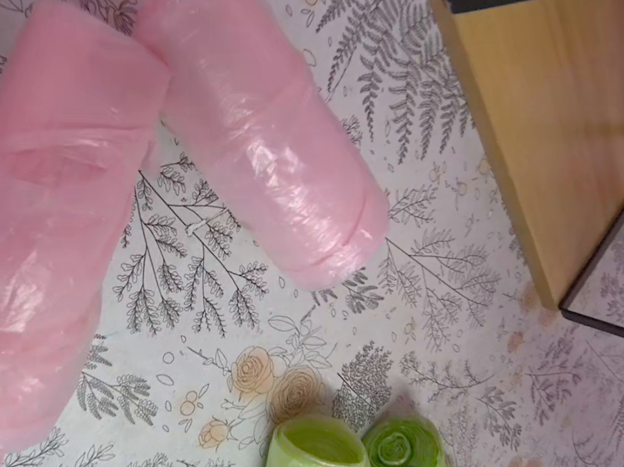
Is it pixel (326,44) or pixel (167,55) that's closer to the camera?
Pixel (167,55).
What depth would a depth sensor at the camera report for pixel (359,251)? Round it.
21 cm.
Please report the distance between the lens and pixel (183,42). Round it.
14 cm.
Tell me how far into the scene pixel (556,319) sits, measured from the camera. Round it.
46 cm.
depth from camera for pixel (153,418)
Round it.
21 cm.
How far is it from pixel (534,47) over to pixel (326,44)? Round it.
16 cm.
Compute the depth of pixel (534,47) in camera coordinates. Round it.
32 cm.
